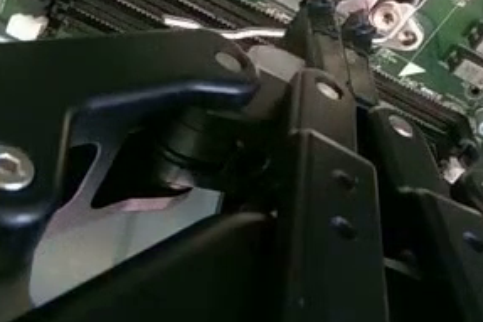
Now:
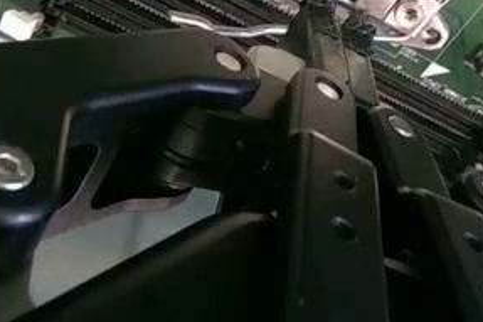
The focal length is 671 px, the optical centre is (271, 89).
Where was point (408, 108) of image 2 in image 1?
[387, 105]
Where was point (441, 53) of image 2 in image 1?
[417, 53]
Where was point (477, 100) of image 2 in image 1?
[451, 97]
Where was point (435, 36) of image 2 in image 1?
[411, 37]
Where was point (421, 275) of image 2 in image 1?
on the gripper
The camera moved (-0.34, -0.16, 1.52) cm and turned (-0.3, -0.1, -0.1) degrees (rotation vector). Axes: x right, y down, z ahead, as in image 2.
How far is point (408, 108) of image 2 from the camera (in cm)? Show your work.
Same point in image 1: (387, 105)
Lens distortion: small
Without the rotation = (387, 105) rotated by (0.3, 0.1, 0.1) degrees = (388, 102)
Parallax in x = 388 - 408 = -20 px
Pixels from centre = 388 - 271 = 117 px
Depth = (focal length × move right - pixels from centre × move ahead) / parallax = (671 × (-0.34) - 117 × 1.52) / (-20) = (-228.14 - 177.84) / (-20) = -405.98 / (-20) = 20.3 cm
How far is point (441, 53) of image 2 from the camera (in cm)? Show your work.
Same point in image 1: (417, 53)
Lens distortion: small
Without the rotation = (417, 53) rotated by (0.3, 0.1, 0.1) degrees = (418, 50)
Parallax in x = 418 - 441 = -23 px
Pixels from centre = 418 - 271 = 147 px
Depth = (focal length × move right - pixels from centre × move ahead) / parallax = (671 × (-0.34) - 147 × 1.52) / (-23) = (-228.14 - 223.44) / (-23) = -451.58 / (-23) = 19.6 cm
